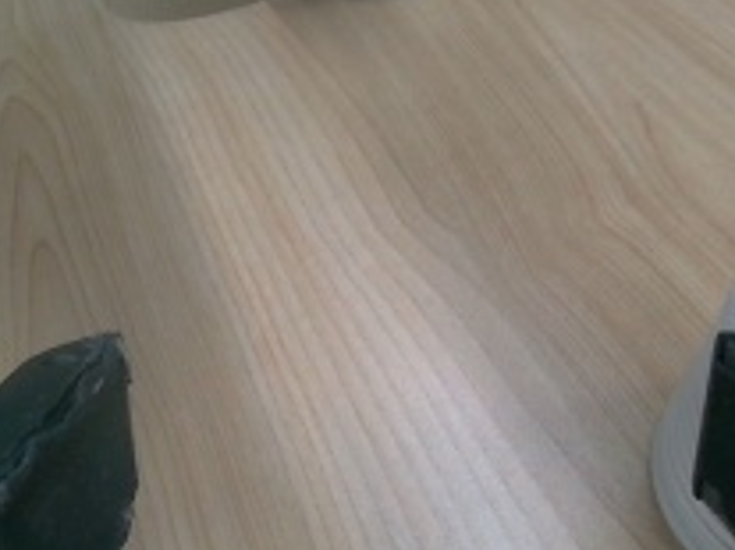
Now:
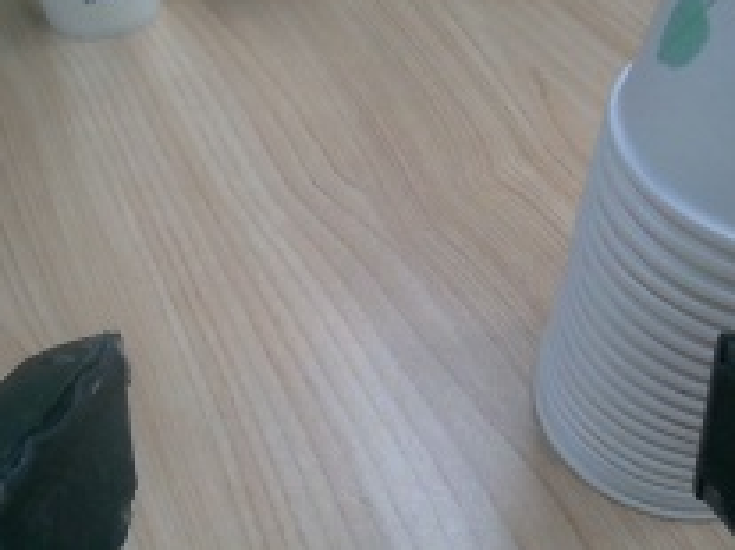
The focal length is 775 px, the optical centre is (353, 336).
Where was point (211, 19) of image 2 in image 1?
[288, 37]
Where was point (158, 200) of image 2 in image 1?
[236, 235]
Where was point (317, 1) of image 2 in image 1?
[400, 20]
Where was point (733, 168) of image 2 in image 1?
out of view
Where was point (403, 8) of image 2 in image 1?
[491, 30]
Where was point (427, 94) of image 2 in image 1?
[522, 125]
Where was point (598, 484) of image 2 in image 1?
out of view
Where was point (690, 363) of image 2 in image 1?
out of view
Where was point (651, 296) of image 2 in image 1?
out of view
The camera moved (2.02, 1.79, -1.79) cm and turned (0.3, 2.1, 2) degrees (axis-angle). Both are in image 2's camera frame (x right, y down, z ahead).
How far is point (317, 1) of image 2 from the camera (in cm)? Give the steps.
In image 1: (400, 20)
Lens distortion: small
Without the rotation = (400, 20) rotated by (-0.3, -2.1, -2) degrees = (361, 24)
Disparity in x = 361 - 317 = 44 px
Pixels from centre = 361 - 353 = 8 px
Depth = (focal length * move right - pixels from centre * move ahead) / disparity = (775 * 2.02 - 8 * (-1.79)) / 44 = (1565.5 - (-14.32)) / 44 = 1579.82 / 44 = 35.9 cm
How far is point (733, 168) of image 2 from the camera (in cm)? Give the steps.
In image 1: out of view, so can't triangulate
Depth ~ 12.2 cm
